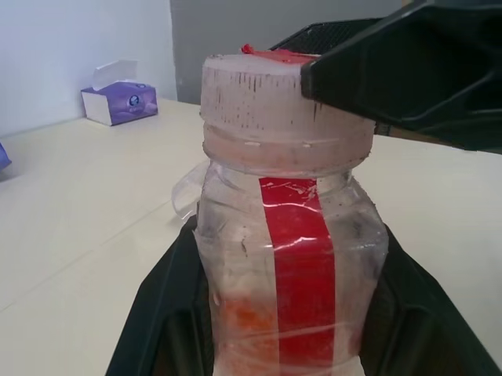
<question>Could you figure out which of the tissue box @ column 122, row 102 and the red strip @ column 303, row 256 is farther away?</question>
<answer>The tissue box lies farther out.</answer>
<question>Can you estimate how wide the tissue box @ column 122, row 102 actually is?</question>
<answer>Approximately 8.2 cm.</answer>
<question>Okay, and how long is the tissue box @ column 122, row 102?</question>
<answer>Probably 14.3 cm.</answer>
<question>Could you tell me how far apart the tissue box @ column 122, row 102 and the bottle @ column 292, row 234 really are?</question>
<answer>Close to 63.5 cm.</answer>
